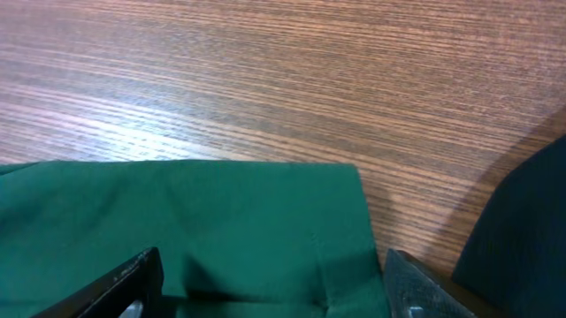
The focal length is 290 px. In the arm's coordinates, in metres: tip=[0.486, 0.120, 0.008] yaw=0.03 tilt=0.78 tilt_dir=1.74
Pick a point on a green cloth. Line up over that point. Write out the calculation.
Green cloth: at (256, 226)
Where the gripper would land: (284, 263)
Gap right in the image ≈ -0.011 m
Gap up in the image ≈ 0.013 m
Image right, in the arm's axes = (cos(yaw), sin(yaw)) = (cos(0.03), sin(0.03)) = (1.000, 0.030)
Image up, in the arm's axes = (-sin(yaw), cos(yaw)) = (-0.030, 1.000)
Move = gap right × image right + gap up × image up = -0.011 × (1.000, 0.030) + 0.013 × (-0.030, 1.000) = (-0.011, 0.013) m
Target = tip + move = (0.486, 0.120) + (-0.011, 0.013) = (0.475, 0.133) m
Length of the move = √((-0.011)² + 0.013²) = 0.017 m
Lined up before moving (within 0.02 m)? 0.017 < 0.02, so yes
